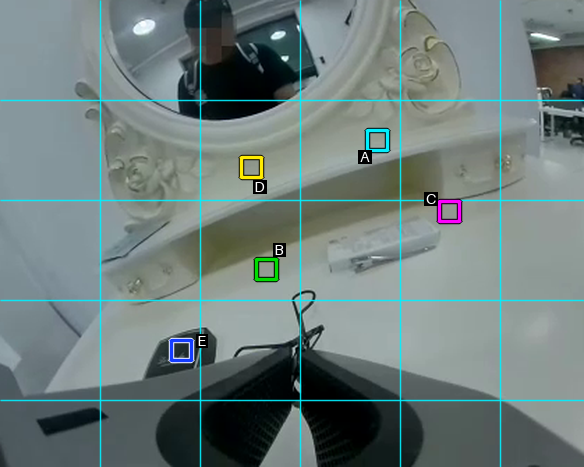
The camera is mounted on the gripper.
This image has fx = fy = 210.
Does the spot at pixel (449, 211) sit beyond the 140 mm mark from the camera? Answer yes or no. Yes
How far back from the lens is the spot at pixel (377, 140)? 316 mm
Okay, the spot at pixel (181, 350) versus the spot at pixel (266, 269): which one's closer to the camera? The spot at pixel (181, 350)
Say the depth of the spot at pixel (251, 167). 341 mm
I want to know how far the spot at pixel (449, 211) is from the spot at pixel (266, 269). 249 mm
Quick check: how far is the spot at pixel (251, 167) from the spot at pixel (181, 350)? 280 mm
